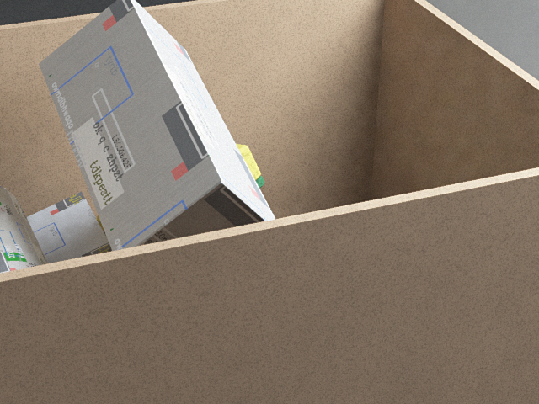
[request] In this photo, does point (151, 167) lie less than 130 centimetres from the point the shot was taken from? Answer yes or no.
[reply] Yes.
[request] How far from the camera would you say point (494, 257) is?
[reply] 67.5 centimetres.
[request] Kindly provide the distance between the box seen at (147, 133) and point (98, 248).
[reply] 13.2 centimetres.
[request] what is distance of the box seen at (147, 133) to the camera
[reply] 69.1 centimetres.
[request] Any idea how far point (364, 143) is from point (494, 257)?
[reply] 31.4 centimetres.
